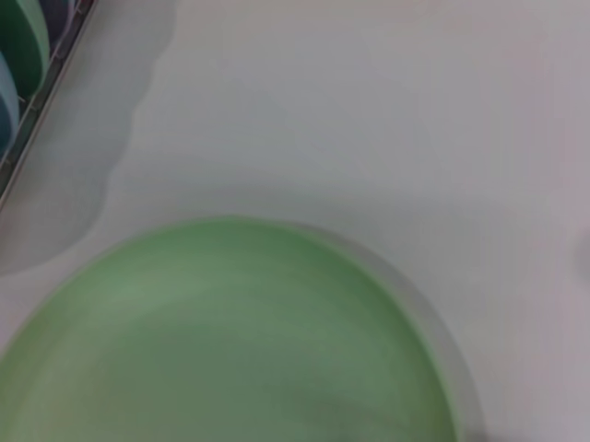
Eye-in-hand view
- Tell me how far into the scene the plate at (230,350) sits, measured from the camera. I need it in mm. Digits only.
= 259
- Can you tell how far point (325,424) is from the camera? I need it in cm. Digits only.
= 24.1
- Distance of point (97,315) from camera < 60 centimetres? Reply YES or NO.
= YES
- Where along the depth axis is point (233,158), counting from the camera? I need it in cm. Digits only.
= 29.7
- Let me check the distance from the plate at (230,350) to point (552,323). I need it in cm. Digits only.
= 14.0
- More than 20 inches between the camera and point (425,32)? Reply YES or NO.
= NO
